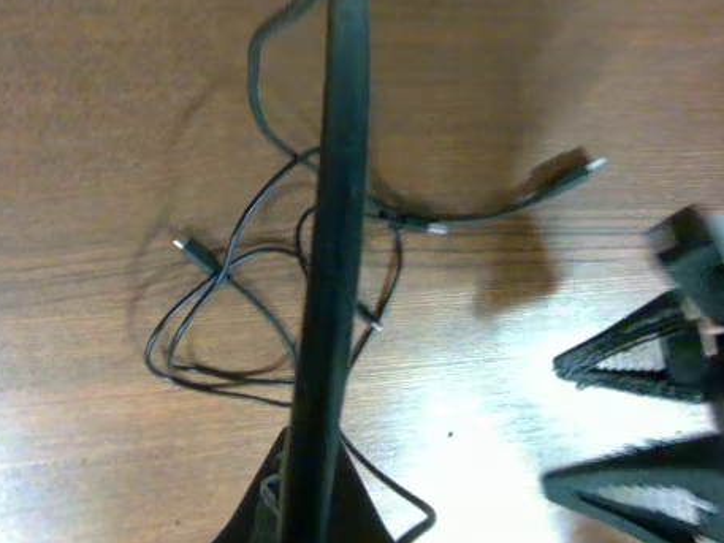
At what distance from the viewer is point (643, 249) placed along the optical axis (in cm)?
38.1

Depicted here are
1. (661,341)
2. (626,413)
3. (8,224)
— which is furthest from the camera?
(626,413)

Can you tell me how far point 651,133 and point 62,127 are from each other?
37.0 centimetres

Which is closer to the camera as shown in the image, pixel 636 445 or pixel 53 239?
pixel 53 239

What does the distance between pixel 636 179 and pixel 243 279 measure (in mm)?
274

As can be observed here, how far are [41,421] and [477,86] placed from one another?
33.9 cm

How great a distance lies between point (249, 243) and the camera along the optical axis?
0.309 meters

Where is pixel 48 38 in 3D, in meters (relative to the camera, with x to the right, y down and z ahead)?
(-0.165, -0.123, 0.257)

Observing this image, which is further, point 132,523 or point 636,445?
point 636,445

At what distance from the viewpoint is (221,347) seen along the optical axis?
0.319 m

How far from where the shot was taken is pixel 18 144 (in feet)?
0.866

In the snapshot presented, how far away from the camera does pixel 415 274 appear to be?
341 mm

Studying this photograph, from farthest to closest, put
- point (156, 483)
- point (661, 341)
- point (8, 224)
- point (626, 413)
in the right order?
point (626, 413) > point (156, 483) > point (661, 341) > point (8, 224)

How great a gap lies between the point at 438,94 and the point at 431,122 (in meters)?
0.017

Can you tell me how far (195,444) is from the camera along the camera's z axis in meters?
0.330

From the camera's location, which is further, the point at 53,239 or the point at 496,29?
the point at 496,29

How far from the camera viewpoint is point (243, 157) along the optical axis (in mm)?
296

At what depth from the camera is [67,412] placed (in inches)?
11.95

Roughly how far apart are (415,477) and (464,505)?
5.1cm

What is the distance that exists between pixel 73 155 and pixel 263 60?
11.9cm

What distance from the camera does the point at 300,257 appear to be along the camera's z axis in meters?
0.318

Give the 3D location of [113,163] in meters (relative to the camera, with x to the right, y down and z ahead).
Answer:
(-0.140, -0.061, 0.279)

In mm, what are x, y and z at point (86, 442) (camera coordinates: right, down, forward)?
(-175, 108, 311)
